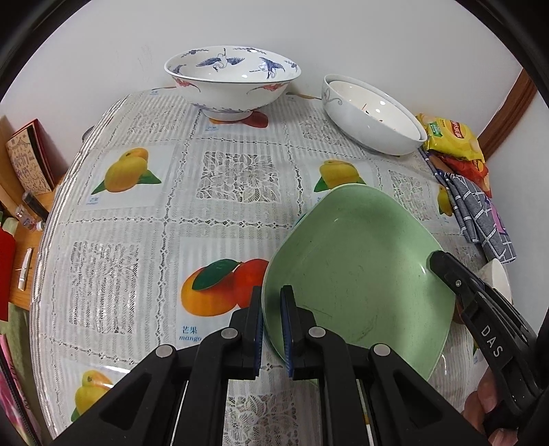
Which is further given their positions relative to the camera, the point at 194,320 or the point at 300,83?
the point at 300,83

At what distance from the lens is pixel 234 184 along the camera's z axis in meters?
0.20

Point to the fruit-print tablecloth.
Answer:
(172, 206)

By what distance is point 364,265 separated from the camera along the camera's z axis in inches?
6.10

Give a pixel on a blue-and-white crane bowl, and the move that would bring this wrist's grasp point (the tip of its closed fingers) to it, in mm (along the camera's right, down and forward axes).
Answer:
[233,82], offset (-37, -190, 35)

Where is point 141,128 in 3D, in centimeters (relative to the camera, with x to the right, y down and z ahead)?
(-17.6, -15.0, 21.9)

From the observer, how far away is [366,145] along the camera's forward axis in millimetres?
265

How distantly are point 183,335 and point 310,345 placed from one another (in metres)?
0.11

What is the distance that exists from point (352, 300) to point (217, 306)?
10.2 cm

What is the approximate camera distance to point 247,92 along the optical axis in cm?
18.5

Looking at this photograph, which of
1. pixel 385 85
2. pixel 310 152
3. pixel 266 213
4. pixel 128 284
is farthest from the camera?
pixel 385 85

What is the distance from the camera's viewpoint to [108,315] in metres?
0.13

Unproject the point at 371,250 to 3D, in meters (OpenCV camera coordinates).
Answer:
(0.082, 0.010, 0.159)

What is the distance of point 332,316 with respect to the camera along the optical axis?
0.14 metres

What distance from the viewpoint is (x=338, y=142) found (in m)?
0.28

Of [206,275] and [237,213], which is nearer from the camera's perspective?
[206,275]

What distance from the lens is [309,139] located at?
26.2 cm

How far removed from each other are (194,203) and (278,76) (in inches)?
9.18

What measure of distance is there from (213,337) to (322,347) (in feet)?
0.14
